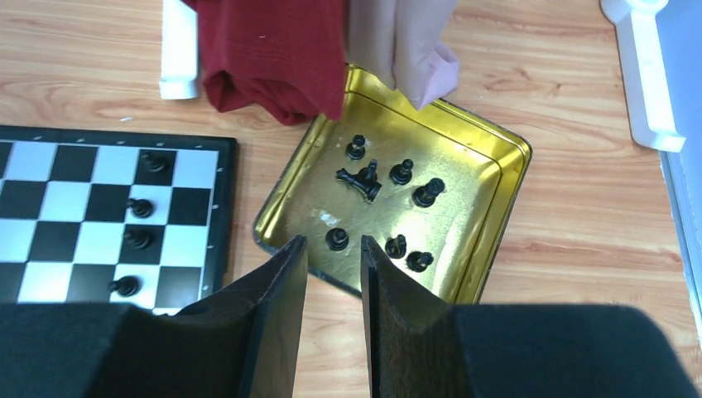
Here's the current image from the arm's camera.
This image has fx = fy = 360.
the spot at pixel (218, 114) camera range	32.7 cm
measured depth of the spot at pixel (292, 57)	20.0 cm
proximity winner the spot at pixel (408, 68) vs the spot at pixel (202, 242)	the spot at pixel (408, 68)
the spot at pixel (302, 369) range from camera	27.8 cm
